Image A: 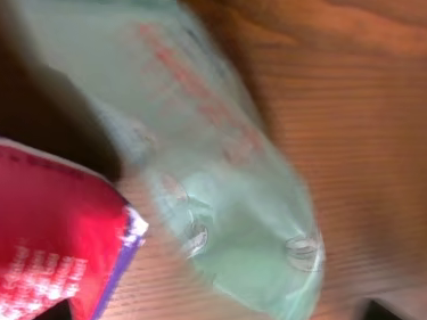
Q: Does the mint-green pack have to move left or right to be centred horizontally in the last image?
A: right
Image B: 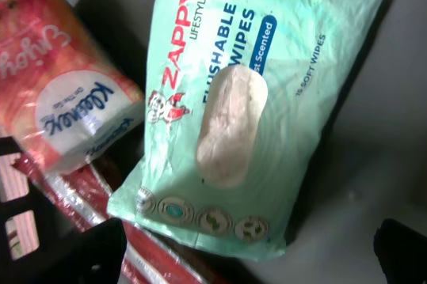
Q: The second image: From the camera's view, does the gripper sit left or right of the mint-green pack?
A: left
